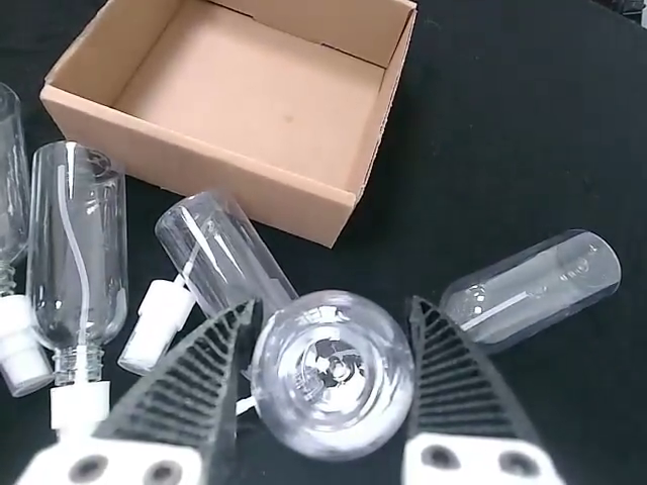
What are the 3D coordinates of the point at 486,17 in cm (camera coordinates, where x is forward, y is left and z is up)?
(35.8, -13.1, 17.0)

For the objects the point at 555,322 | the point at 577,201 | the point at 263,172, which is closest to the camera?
the point at 263,172

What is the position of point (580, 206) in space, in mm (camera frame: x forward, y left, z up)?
(298, -170, 20)

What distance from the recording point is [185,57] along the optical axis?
0.300 m

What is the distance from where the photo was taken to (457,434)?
84 mm

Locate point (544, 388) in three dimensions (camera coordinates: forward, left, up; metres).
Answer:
(0.249, -0.122, -0.082)

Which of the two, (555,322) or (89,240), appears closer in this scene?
(89,240)

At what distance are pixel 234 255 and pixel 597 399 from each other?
21.1 centimetres

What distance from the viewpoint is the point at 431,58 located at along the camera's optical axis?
1.089 ft

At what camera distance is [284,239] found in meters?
0.262

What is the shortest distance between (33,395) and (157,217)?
0.104 metres

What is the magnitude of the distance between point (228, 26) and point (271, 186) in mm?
153

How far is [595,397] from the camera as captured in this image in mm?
251

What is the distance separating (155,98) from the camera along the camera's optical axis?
28.4 cm

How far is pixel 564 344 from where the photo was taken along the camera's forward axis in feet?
0.852

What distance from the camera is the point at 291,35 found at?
32.0 centimetres

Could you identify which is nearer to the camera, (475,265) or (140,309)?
(140,309)

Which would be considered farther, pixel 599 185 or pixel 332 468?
pixel 599 185

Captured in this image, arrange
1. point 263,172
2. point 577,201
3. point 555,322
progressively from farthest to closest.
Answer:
point 577,201 > point 555,322 > point 263,172

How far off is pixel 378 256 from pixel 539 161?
5.36 inches

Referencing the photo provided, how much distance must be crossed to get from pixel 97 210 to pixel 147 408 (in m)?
0.159

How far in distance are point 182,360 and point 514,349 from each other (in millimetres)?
209

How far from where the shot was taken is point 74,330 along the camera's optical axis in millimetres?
209
